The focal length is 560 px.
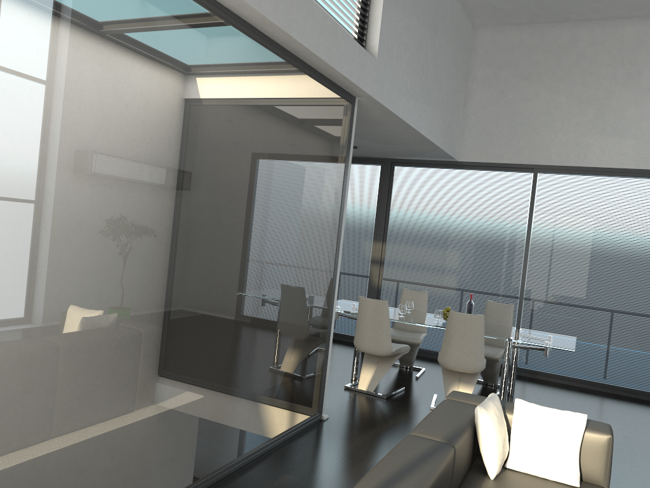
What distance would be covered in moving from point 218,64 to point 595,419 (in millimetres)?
4939

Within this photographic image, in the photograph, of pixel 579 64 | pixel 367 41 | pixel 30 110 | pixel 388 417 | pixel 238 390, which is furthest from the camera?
pixel 579 64

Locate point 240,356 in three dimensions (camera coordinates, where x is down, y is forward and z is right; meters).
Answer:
(0.70, 3.49, -0.53)

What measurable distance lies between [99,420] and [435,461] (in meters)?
1.48

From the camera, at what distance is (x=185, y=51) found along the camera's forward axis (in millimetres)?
2750

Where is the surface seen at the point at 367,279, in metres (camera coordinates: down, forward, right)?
(0.51, 8.12, 0.62)

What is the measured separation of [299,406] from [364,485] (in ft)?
7.63

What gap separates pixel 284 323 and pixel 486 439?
1.60 m

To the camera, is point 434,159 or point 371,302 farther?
point 434,159

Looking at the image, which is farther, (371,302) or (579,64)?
(579,64)

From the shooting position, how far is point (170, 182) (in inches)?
108

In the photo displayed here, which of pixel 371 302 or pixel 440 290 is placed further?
pixel 440 290

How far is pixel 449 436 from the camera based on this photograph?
2.68 m

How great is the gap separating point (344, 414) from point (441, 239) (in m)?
3.48

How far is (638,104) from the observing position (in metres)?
6.72

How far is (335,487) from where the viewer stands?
350 centimetres

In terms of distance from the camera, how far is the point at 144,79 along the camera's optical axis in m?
2.53

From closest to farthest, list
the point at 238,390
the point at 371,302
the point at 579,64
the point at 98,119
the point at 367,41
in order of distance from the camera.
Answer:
the point at 98,119 → the point at 238,390 → the point at 367,41 → the point at 371,302 → the point at 579,64

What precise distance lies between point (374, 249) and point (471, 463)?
513cm

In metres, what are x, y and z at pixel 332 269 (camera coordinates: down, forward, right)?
(0.21, 4.62, 0.07)

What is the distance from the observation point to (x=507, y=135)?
735cm

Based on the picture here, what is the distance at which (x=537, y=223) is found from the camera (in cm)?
717

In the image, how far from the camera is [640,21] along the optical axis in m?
6.73
